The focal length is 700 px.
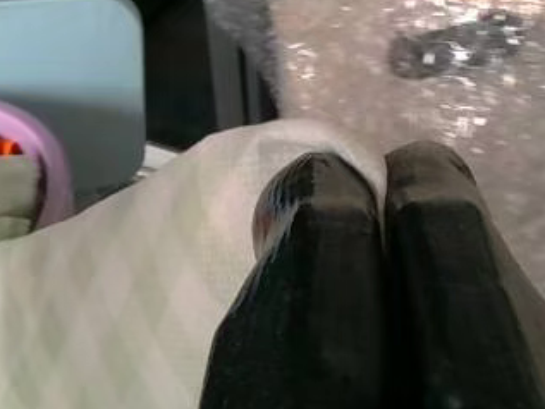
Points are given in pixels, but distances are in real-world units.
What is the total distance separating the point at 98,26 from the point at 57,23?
0.035m

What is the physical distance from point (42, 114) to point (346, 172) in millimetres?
614

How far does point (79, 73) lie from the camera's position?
0.642 meters

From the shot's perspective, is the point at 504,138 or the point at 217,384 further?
the point at 504,138

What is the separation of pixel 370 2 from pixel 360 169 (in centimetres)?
18.3

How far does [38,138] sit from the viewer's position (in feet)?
1.777

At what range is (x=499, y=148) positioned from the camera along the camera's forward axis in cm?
24.8

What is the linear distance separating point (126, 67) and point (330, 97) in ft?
1.308

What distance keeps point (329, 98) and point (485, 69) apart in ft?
0.239

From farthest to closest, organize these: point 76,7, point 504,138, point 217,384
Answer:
point 76,7
point 504,138
point 217,384

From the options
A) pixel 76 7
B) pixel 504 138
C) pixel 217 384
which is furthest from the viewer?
pixel 76 7

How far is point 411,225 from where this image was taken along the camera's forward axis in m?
0.072

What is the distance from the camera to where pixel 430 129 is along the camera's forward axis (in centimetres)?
26.2

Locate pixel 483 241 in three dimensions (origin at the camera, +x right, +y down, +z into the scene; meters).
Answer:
(0.021, 0.004, 0.069)

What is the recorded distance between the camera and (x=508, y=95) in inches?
9.38

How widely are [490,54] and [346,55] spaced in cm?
6.1

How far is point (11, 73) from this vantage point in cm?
63.2

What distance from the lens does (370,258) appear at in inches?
2.67

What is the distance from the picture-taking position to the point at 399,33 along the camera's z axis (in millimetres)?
255

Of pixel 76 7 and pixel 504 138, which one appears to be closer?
pixel 504 138

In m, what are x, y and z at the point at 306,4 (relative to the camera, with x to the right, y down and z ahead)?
(0.014, -0.082, 0.278)

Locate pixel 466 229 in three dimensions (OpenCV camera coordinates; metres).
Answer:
(0.020, 0.002, 0.070)
